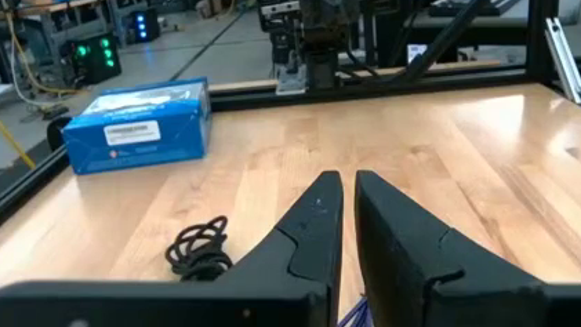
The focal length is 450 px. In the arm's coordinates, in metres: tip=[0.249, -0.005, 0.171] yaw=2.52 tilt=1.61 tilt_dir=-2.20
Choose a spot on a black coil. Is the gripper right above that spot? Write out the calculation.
Black coil: at (198, 260)
Going straight down, the gripper lands: below the image
Offset right in the image ≈ -0.108 m
Offset up in the image ≈ 0.192 m
Image right, in the arm's axes = (cos(yaw), sin(yaw)) = (cos(2.52), sin(2.52)) = (-0.813, 0.582)
Image up, in the arm's axes = (-sin(yaw), cos(yaw)) = (-0.582, -0.813)
Move = offset right × image right + offset up × image up = -0.108 × (-0.813, 0.582) + 0.192 × (-0.582, -0.813) = (-0.024, -0.219) m
Goal = tip + move = (0.249, -0.005) + (-0.024, -0.219) = (0.225, -0.224) m
Length of the move = √((-0.024)² + (-0.219)²) = 0.220 m
Lined up (within 0.02 m)? 0.220 ≥ 0.02, so no
